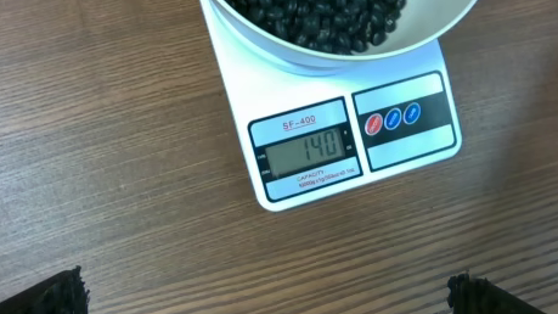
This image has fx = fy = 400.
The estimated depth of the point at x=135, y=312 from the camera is 26.1cm.
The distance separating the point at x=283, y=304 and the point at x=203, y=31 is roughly 20.0cm.
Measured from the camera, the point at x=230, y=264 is 27.1cm away.
